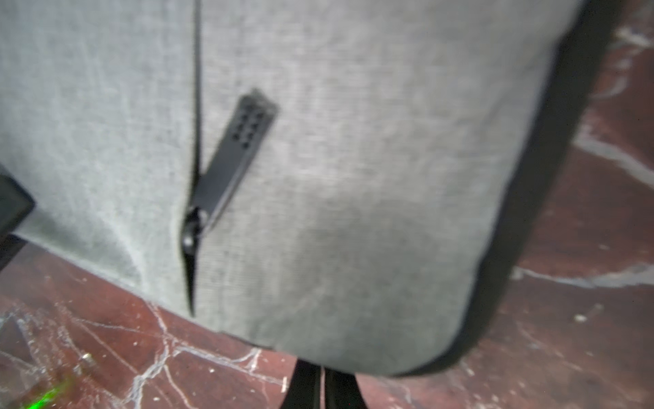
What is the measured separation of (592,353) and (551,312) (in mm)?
18

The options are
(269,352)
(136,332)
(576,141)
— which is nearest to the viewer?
(576,141)

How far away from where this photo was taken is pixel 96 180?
0.323 feet

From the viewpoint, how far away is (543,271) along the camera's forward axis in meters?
0.07

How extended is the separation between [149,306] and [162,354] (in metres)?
0.03

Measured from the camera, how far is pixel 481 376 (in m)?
0.09

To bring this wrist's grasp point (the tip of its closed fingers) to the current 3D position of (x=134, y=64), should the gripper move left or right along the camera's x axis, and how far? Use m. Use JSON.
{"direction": "left", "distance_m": 0.059}

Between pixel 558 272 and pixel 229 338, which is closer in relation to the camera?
pixel 558 272

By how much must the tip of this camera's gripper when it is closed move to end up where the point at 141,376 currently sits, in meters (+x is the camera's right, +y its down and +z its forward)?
(-0.110, 0.048, 0.044)

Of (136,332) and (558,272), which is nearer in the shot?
(558,272)

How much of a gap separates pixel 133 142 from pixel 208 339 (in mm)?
95

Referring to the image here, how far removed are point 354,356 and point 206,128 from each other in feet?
0.32

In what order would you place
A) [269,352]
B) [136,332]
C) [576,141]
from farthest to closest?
[136,332] > [269,352] > [576,141]

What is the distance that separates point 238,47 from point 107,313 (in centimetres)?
16.1

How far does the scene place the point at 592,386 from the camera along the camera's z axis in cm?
7.8

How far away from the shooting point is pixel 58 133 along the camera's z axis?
0.09 m

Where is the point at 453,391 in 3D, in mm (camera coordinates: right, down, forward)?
(52, 70, 91)

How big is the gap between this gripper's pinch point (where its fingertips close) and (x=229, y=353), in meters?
0.06

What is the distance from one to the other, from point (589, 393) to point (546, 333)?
0.082 feet

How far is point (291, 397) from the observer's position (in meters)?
0.06

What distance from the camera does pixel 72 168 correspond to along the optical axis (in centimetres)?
9.7

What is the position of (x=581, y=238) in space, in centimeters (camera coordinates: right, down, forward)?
(8.0, 1.0, 7.0)

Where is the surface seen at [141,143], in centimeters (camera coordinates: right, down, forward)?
(-6.0, -1.8, 7.7)

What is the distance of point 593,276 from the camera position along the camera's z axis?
7.2 centimetres

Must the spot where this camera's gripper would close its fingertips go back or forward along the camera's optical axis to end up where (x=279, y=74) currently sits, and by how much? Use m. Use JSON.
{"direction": "back", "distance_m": 0.035}

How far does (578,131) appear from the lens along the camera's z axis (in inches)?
2.56
